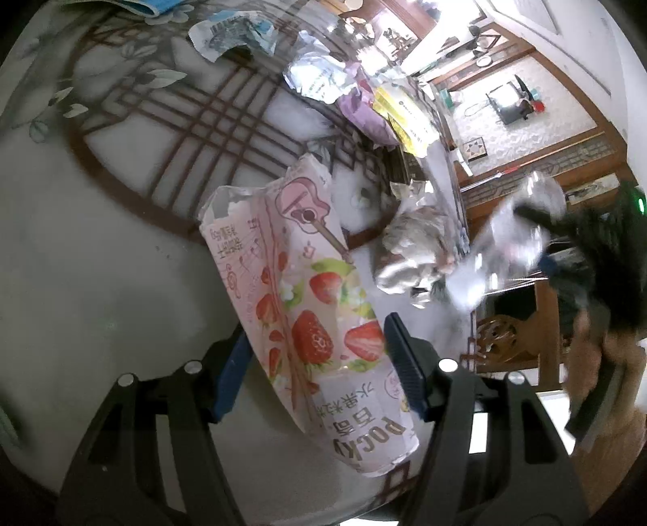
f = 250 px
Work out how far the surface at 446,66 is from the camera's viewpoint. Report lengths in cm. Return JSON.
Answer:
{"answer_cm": 309.8}
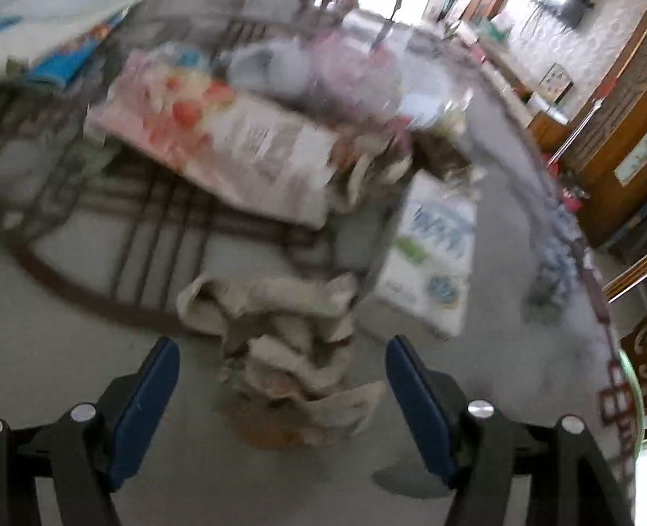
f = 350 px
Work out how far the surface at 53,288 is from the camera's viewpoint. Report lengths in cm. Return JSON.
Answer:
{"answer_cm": 14.5}
